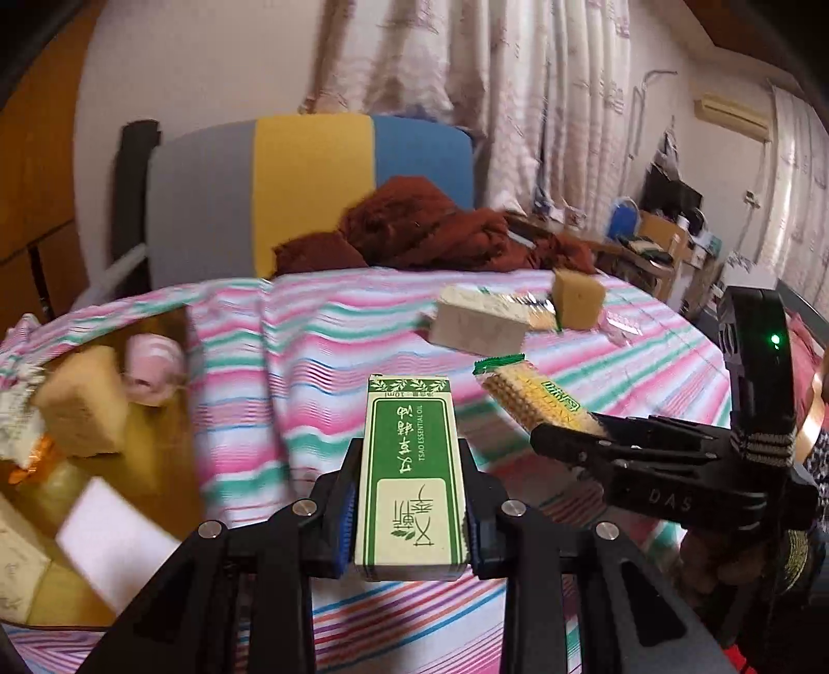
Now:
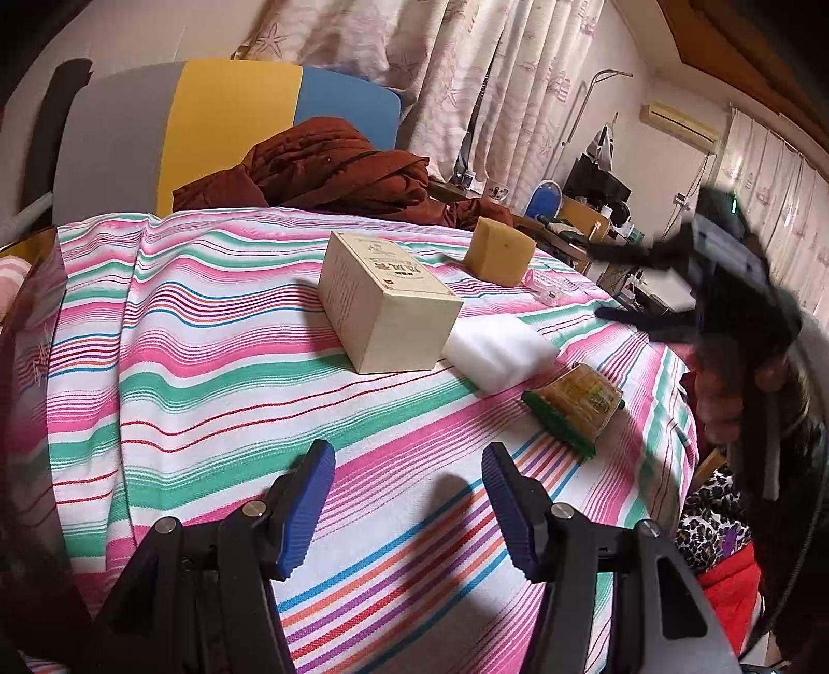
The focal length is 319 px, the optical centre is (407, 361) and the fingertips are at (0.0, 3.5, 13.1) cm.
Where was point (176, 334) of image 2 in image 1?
[320, 402]
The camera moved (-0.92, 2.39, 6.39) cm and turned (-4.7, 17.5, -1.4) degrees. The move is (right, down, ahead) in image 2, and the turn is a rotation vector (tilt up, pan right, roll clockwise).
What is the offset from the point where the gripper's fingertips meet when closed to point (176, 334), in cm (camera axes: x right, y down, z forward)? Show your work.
Match in image 1: (320, 402)
Lens distortion: too large to triangulate
Estimated depth ≈ 13.2 cm
Right of the camera ≈ -11.9 cm
Down from the camera ≈ -1.4 cm
Offset = (right, down, depth) − fingertips = (-11.9, -1.4, 13.2) − (0.0, 3.5, 13.1) = (-11.9, -4.9, 0.1) cm
Between the fingers? no
